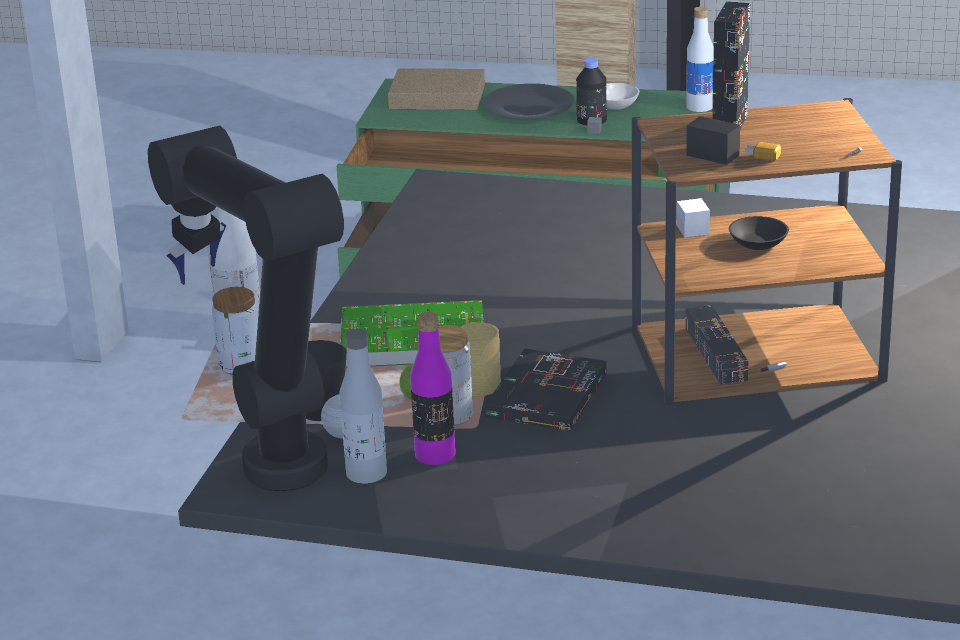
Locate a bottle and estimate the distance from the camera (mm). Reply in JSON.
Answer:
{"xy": [432, 396], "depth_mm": 2980}

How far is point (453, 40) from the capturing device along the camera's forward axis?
20.218 feet

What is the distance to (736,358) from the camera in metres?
3.188

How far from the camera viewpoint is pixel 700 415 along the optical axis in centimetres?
312.9

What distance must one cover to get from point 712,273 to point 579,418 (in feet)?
0.977

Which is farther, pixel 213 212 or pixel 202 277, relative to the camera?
pixel 213 212

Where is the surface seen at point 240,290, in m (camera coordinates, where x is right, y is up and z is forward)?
(-0.379, 0.047, 3.269)

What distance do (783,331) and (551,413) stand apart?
1.513 feet

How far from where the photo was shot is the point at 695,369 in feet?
10.616

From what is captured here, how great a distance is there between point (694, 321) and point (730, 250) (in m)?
0.157

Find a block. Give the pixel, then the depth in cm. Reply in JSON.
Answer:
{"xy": [693, 217], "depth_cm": 322.4}

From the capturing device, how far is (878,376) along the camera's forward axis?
3196mm

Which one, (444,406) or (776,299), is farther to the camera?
(776,299)

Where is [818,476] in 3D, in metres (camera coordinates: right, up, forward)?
(0.486, -0.225, 2.970)

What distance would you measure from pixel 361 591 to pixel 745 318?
0.953m

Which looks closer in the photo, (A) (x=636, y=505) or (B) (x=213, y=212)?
(A) (x=636, y=505)

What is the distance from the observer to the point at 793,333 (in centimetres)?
332.5

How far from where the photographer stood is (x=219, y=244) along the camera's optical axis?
3263 millimetres

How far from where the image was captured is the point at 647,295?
3475 millimetres
